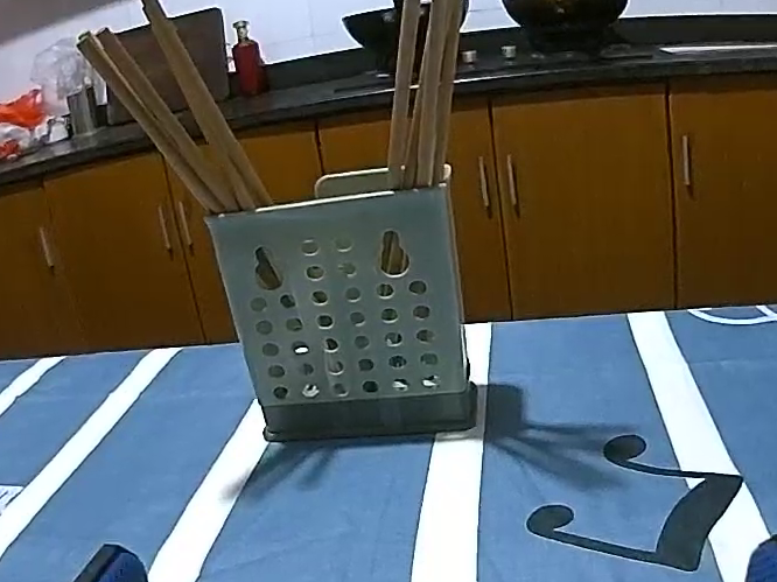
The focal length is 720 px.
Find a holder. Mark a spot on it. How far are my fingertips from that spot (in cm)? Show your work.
Where the fingertips would meet: pixel (454, 538), depth ≈ 12.9 cm
Holder: pixel (343, 291), depth ≈ 38.5 cm
Ahead = object depth - fingertip depth = 38.5 - 12.9 = 25.6 cm
Right of the fingertips ≈ -5.7 cm
Down from the fingertips ≈ -6.3 cm
Straight-line distance = sqrt(ahead^2 + right^2 + down^2) = sqrt(25.6^2 + (-5.7)^2 + (-6.3)^2) = 27.0 cm
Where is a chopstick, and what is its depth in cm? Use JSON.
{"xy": [232, 163], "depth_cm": 35.5}
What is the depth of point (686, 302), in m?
1.60
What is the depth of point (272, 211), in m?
0.36
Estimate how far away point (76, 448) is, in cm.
44.4
